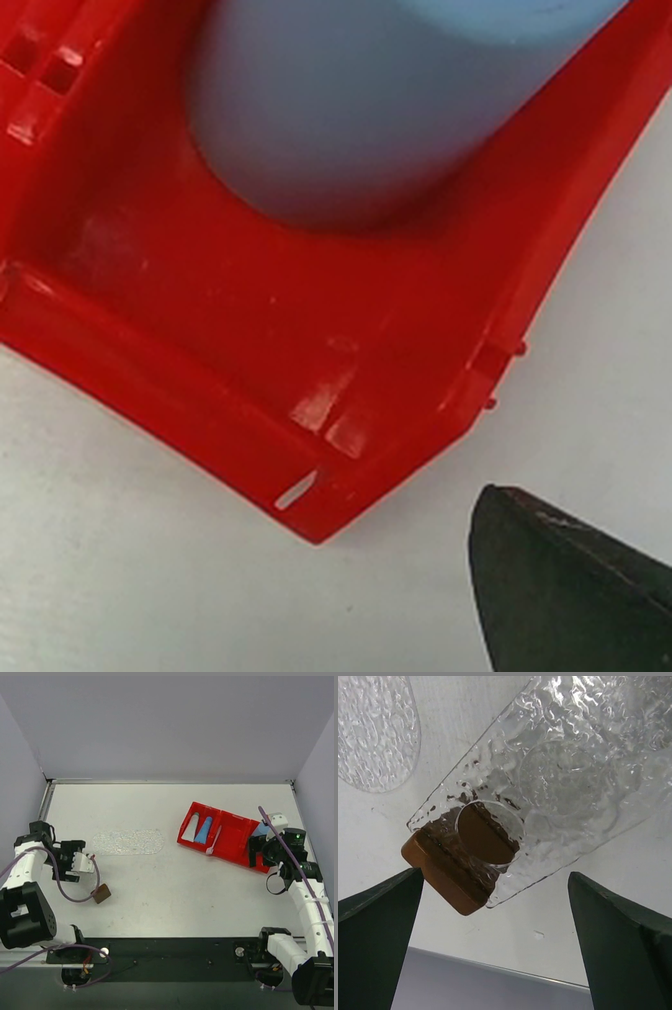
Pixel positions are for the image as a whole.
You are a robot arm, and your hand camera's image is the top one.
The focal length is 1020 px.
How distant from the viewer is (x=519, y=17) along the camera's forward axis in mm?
179

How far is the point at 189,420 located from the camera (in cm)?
25.3

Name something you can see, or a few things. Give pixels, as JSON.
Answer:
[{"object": "red bin", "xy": [135, 320]}]

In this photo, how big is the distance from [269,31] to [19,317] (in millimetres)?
91

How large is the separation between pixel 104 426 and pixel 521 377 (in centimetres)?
12.6

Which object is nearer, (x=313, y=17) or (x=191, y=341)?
(x=313, y=17)

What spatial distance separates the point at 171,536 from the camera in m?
0.29

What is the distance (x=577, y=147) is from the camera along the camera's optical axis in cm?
24.1

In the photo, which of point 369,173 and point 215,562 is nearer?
point 369,173

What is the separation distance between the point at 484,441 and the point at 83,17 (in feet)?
0.56

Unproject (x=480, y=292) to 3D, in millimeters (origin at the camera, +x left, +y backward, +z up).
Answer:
(-32, -243, 10)

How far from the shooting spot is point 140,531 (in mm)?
287

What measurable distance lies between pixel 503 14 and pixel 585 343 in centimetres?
16.1

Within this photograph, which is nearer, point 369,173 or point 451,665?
point 369,173

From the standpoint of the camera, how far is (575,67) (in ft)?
0.84

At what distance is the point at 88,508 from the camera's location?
28.4 centimetres

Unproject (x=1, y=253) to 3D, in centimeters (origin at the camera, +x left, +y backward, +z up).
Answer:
(7.9, -23.1, 2.0)

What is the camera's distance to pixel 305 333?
0.978 feet
